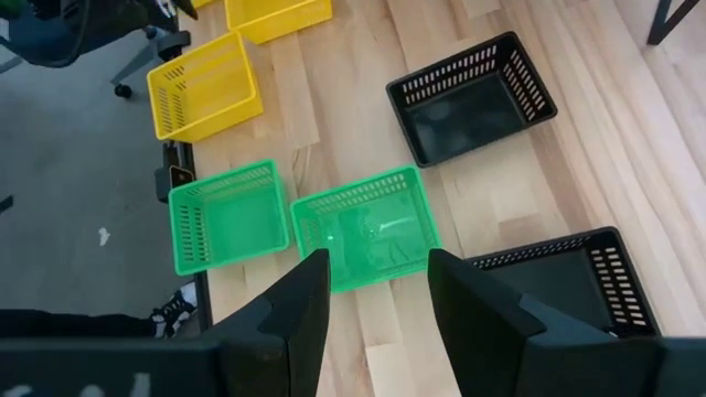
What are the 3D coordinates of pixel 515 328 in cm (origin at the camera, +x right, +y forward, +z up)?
(3.0, 6.3, -2.3)

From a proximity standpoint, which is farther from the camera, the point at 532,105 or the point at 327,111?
the point at 327,111

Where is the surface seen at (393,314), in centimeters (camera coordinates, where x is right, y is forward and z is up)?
(5.2, 41.7, -13.3)

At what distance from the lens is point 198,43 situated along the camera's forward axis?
571mm

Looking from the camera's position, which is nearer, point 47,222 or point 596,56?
point 596,56

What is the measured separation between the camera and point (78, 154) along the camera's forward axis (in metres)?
1.663

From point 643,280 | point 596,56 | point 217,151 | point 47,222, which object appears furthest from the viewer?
point 47,222

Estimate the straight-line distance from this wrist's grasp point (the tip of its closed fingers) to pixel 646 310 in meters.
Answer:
0.337

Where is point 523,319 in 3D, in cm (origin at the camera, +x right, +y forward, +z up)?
(3.2, 6.4, -2.1)

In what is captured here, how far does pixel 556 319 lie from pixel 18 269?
7.271ft

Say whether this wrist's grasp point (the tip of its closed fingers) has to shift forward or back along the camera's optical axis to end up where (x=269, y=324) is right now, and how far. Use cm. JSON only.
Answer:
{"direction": "back", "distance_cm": 4.8}

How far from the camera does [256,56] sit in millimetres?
538

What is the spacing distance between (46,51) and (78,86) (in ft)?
2.512

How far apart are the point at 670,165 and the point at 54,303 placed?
2.050 metres

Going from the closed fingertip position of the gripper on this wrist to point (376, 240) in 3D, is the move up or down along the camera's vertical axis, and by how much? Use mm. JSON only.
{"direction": "down", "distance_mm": 30}

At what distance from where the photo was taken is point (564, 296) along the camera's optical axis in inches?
14.83

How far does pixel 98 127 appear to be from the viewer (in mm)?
1667

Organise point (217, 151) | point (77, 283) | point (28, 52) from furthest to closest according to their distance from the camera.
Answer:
point (77, 283) → point (28, 52) → point (217, 151)

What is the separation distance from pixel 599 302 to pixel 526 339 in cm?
39.4

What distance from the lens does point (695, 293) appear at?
35.2 centimetres

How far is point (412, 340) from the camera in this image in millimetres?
406

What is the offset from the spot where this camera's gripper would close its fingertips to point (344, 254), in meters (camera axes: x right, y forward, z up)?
(-0.016, 0.335, -0.048)

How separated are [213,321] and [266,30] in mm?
411

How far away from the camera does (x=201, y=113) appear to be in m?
0.541

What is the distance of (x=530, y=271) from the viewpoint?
0.389m

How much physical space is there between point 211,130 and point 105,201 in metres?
1.386

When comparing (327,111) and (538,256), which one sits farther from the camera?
(327,111)
